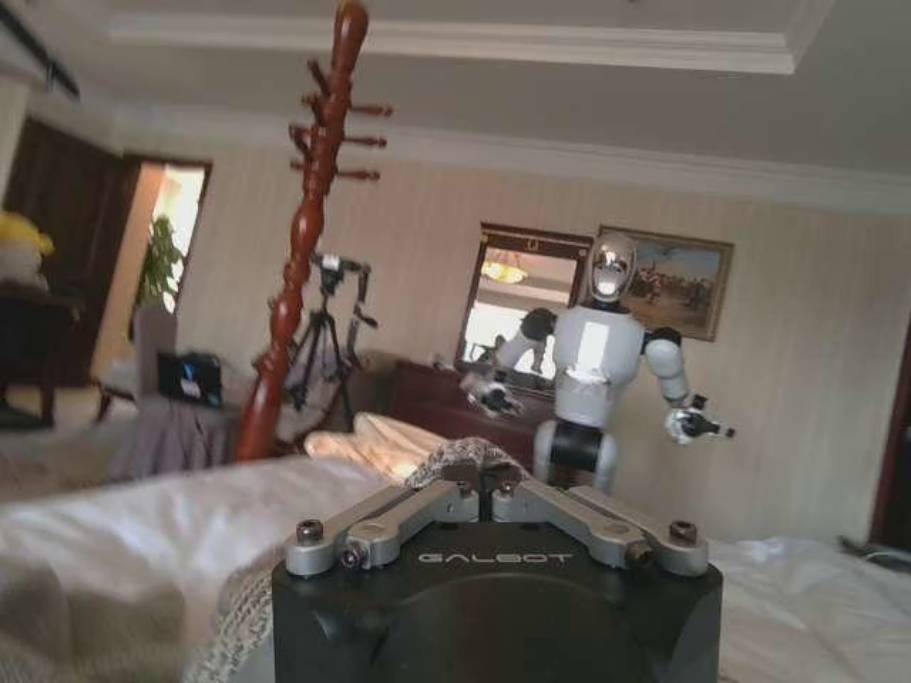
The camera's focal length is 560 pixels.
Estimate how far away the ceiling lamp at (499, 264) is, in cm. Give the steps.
Actual size ≈ 28.4 cm
Opposite edges: (484, 261), (526, 271)
Apparent size = sqrt((526 - 484)^2 + (271 - 261)^2) = 43 px
Depth = focal length * actual size / apparent size = 560 * 28.4 / 43 = 369.9 cm
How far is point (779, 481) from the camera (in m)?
3.16
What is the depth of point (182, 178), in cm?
470.8
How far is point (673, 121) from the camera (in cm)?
308.3
